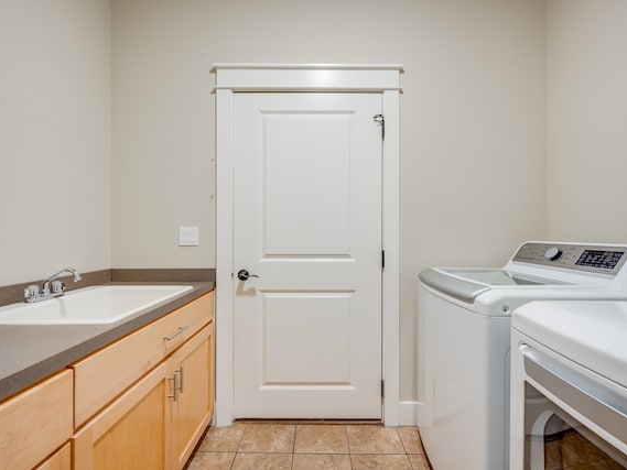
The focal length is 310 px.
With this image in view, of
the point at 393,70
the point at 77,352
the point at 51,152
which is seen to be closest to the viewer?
the point at 77,352

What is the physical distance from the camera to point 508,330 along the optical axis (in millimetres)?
974

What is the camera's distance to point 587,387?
607mm

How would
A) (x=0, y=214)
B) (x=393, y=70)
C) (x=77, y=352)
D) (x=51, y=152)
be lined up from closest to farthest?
(x=77, y=352) < (x=0, y=214) < (x=51, y=152) < (x=393, y=70)

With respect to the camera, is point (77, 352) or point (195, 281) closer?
point (77, 352)

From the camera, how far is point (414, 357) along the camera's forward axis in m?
1.83

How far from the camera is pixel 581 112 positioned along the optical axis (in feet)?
5.26

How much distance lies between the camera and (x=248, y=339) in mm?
1822

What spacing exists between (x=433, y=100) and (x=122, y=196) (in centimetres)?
196

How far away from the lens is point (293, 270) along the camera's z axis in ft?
5.99

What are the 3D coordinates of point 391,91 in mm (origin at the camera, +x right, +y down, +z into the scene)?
(466, -852, 1819)

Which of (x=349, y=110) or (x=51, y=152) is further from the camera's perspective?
(x=349, y=110)

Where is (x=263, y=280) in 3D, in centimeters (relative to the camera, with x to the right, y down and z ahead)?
(-30, 27, 183)

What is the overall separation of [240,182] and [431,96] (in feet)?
4.13

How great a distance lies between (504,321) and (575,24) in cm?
175

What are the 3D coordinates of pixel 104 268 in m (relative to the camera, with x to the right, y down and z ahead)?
(-1.22, 0.19, 1.79)

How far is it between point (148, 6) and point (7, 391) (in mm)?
2145

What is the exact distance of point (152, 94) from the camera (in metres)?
1.85

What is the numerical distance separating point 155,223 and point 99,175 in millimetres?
398

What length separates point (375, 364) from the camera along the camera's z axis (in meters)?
1.82

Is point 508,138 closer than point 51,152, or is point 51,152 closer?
point 51,152

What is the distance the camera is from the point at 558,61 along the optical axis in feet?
5.78

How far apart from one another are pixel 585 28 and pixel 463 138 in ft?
2.47
